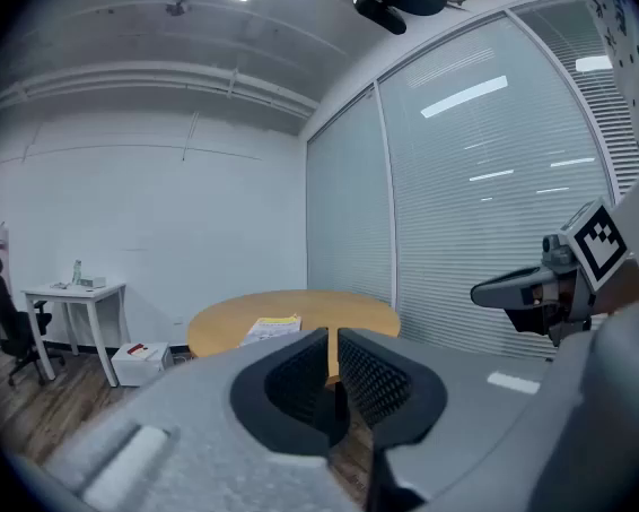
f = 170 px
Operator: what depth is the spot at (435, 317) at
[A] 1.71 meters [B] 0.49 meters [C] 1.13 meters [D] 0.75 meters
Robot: D
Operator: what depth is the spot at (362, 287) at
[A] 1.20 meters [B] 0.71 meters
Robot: A
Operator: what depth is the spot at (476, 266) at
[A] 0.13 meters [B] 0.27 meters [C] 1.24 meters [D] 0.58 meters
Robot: D
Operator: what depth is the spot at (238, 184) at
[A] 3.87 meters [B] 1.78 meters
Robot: B
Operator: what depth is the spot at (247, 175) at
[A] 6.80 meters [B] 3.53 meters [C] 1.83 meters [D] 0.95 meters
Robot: C
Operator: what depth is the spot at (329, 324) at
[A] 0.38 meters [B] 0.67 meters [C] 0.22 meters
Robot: B
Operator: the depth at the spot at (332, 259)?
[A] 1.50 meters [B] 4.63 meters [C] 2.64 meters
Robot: A
